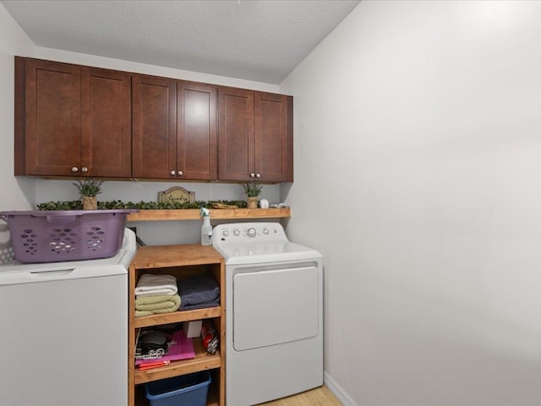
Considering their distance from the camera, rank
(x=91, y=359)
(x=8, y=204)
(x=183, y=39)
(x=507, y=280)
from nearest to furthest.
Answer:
(x=507, y=280), (x=91, y=359), (x=8, y=204), (x=183, y=39)

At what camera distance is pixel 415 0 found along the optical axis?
4.12 feet

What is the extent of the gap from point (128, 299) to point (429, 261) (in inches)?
61.1

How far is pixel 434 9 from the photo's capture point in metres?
1.17

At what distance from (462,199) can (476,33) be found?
0.63 metres

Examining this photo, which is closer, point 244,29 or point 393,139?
point 393,139

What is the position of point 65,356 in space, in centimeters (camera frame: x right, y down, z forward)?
(-102, 76, 128)

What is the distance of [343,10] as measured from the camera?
5.43ft

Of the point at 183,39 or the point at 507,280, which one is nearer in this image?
the point at 507,280

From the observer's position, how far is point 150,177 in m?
1.98

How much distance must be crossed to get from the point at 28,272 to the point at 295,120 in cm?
211

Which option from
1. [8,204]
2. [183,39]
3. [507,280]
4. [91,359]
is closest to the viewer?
[507,280]

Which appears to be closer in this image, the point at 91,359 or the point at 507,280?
the point at 507,280

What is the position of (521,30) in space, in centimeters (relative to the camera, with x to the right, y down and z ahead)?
(83, -57, 90)

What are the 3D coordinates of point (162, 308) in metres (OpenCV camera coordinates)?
(-0.64, 0.62, 1.54)

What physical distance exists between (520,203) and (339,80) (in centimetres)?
127

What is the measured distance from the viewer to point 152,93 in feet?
6.49

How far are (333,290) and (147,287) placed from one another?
4.00 feet

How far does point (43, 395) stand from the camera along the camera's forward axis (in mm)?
1245

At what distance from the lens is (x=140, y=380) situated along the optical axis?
1.47 m

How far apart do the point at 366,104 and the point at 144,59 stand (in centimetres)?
183

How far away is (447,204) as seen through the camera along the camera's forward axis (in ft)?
3.72

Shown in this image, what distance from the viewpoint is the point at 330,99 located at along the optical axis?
1900 mm
